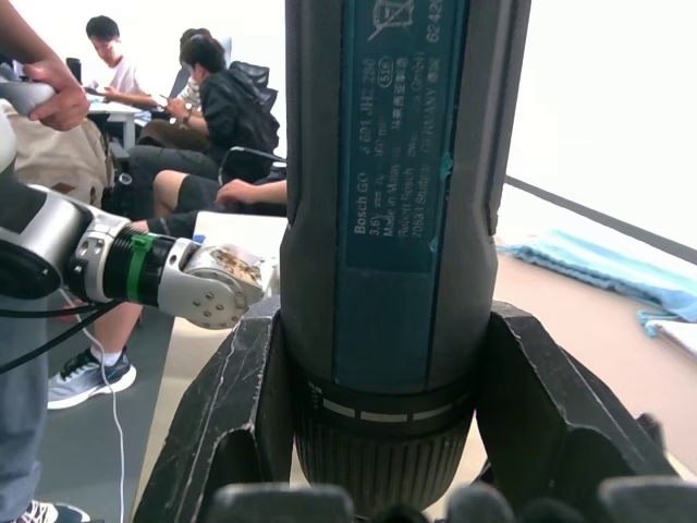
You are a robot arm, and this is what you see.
Now determine: the surface at column 393, row 313 or the surface at column 110, row 231, which is farther from the camera? Answer: the surface at column 110, row 231
How much distance separates the camera from the surface at column 137, row 267 (inches)? Answer: 11.5 inches
How far away from the viewer does the surface at column 488, row 375 sit (inches)? Answer: 3.1 inches
How far apart are the surface at column 393, row 313 and the surface at column 351, row 276 in real space, point to point (inches)? Answer: 0.3 inches
